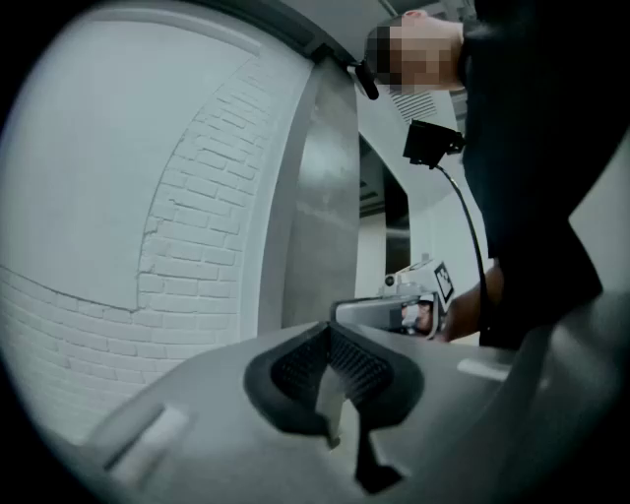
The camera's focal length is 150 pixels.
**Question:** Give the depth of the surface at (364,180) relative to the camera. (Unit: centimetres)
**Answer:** Looks like 194.5 cm.

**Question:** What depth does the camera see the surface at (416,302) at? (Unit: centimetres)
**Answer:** Somewhere near 15.8 cm.

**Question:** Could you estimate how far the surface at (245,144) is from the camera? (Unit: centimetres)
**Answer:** That's 56.1 cm.

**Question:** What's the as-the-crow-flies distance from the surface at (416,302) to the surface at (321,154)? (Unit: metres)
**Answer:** About 0.638 m, straight-line.

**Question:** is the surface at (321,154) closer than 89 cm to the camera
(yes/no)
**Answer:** Yes.

